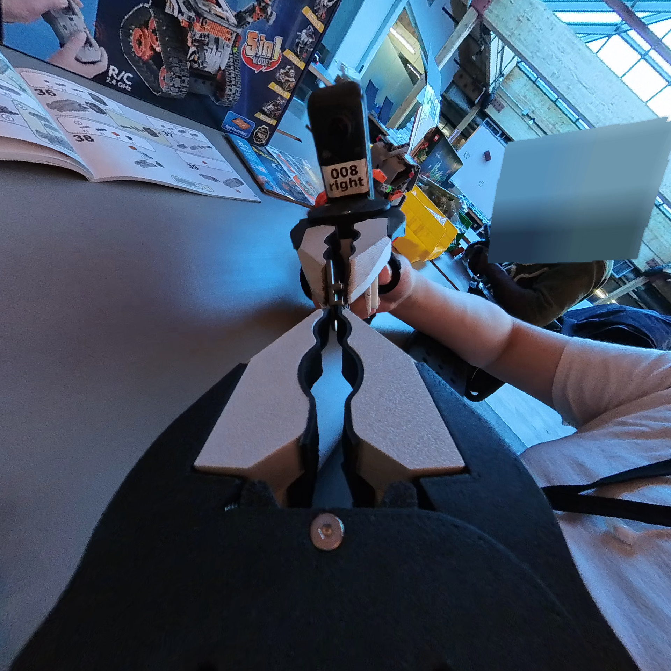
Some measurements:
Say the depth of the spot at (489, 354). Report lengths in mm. 391 millimetres
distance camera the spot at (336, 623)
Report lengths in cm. 4.0 centimetres
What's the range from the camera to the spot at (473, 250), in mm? 1268 millimetres
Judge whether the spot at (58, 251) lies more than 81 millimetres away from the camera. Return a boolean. True
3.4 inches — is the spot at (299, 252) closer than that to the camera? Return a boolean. False
